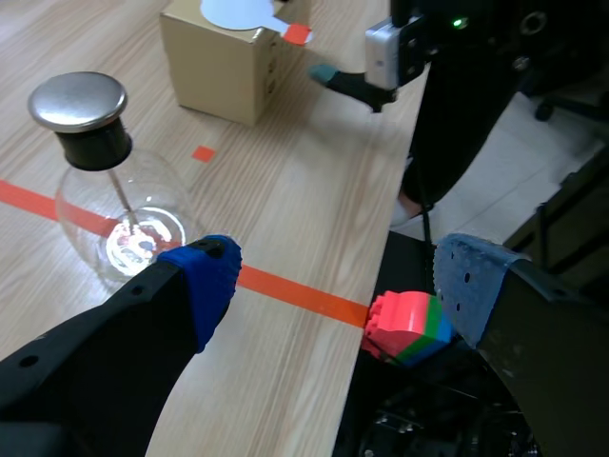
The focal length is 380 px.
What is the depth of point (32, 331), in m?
0.286
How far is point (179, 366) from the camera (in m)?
0.102
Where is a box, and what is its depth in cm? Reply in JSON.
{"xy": [226, 71], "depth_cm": 37.2}
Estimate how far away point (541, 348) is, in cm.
8.3
